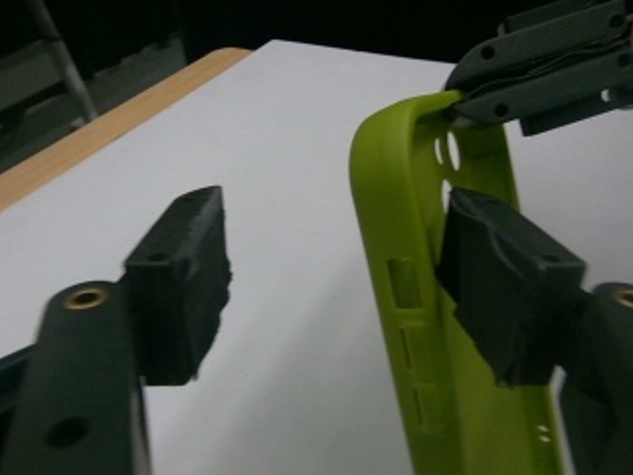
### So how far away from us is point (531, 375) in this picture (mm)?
approx. 80 mm

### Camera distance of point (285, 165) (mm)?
approx. 366 mm

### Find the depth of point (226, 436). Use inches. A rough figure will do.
approx. 8 in

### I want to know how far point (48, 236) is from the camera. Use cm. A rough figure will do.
approx. 32 cm

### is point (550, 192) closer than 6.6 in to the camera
nope

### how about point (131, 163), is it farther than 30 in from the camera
nope

